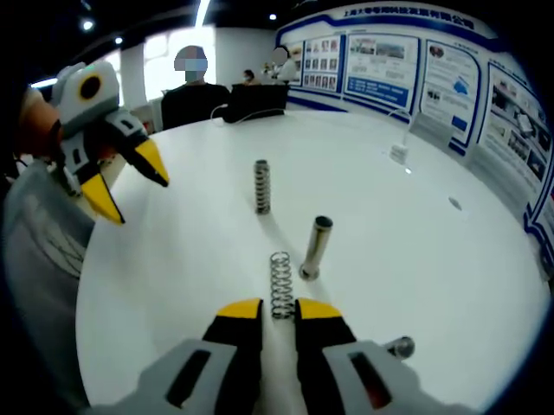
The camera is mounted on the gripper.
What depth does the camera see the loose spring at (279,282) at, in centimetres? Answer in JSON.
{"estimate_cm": 13.4}
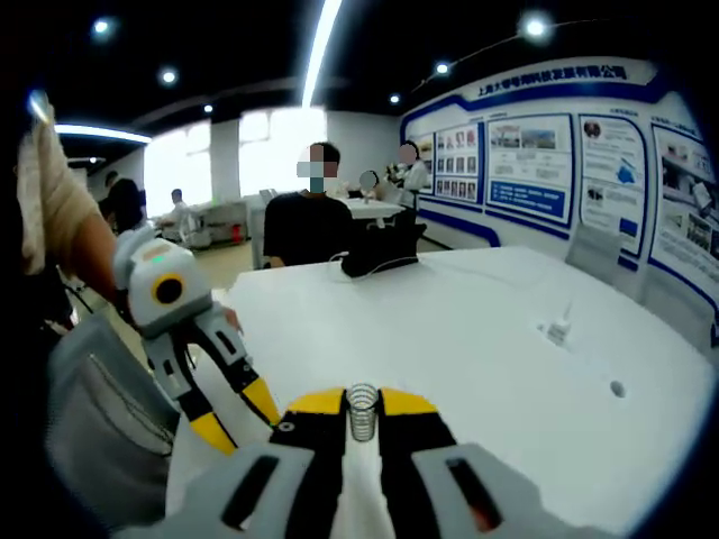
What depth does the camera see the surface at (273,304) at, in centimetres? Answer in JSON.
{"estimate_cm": 45.8}
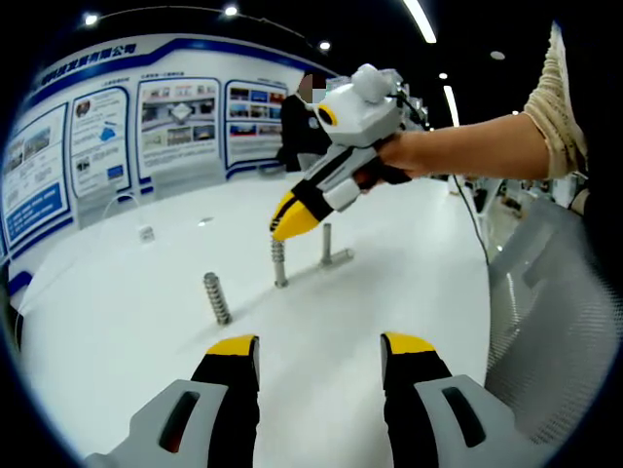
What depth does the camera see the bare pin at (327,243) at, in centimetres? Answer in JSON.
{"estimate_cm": 28.6}
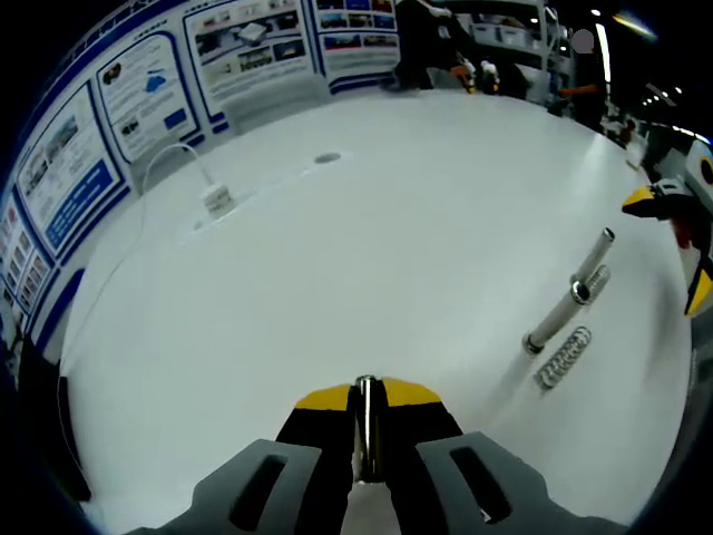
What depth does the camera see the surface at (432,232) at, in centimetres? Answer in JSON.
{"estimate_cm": 19.3}
